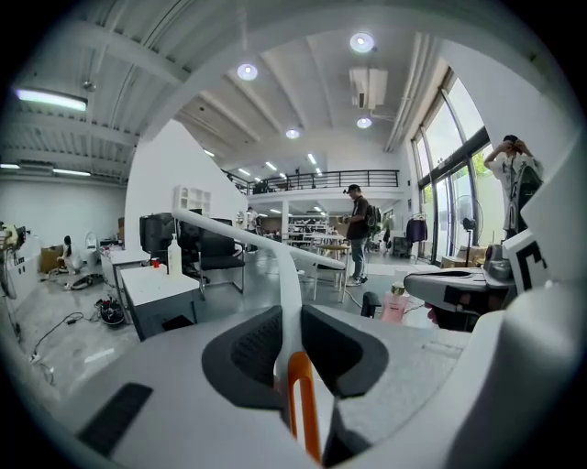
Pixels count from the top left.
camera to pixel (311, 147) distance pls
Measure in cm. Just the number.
583.9
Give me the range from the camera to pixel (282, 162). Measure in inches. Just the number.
273.8
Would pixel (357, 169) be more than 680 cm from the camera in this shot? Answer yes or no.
no
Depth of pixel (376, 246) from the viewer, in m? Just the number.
5.691
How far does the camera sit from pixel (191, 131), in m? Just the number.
4.548
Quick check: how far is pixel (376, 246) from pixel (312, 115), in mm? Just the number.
6407
